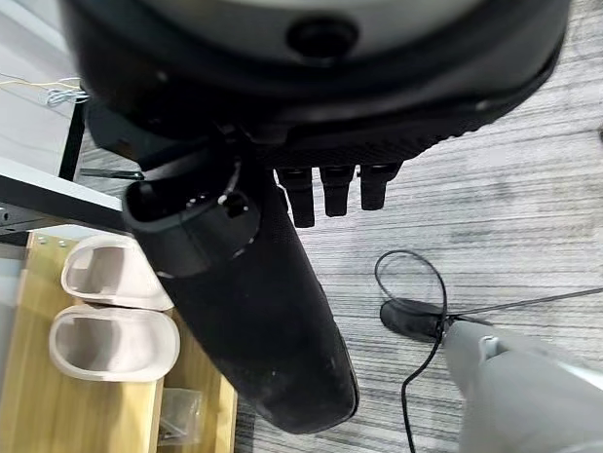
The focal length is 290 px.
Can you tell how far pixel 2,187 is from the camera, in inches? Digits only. 10.6
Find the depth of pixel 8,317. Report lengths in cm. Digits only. 41.6
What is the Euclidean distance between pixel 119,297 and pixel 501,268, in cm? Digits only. 64.7
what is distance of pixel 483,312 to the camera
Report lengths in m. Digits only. 0.537
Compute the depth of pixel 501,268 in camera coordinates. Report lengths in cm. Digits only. 54.6
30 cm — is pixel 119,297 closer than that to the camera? No
